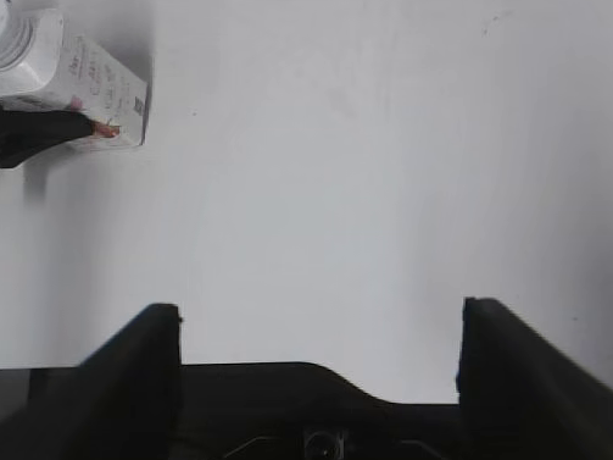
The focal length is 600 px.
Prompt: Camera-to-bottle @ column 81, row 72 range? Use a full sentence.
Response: Judging by eye, the bottle @ column 81, row 72 is 0.373 m from the camera.

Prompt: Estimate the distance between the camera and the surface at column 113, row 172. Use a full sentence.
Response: The surface at column 113, row 172 has a depth from the camera of 0.436 m.

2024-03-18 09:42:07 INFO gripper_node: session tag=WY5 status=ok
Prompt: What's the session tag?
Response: WY5

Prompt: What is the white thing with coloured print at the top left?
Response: A plastic bottle

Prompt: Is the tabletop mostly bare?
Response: Yes, most of the tabletop is empty.

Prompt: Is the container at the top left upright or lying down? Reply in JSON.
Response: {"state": "upright"}

